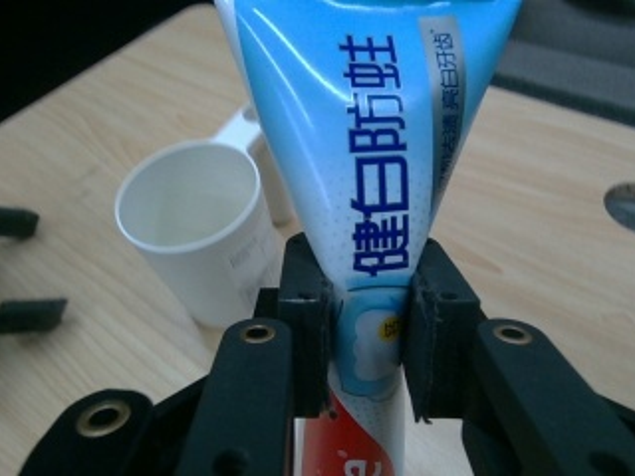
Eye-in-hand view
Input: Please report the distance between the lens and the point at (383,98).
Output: 7.3 cm
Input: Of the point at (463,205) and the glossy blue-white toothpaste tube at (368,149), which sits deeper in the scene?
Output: The point at (463,205)
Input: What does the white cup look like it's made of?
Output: The cup looks like it's made of plain white plastic.
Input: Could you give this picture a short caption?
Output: Toothpaste tube in a robot gripper
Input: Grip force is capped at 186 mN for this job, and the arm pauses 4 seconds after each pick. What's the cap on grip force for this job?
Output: Grip force is capped at 186 mN.
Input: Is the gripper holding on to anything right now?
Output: Yes, its black jaws are pinching a printed tube around the middle.
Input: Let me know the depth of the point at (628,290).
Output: 26.7 cm
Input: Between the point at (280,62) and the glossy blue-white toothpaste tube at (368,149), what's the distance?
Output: 2.1 cm
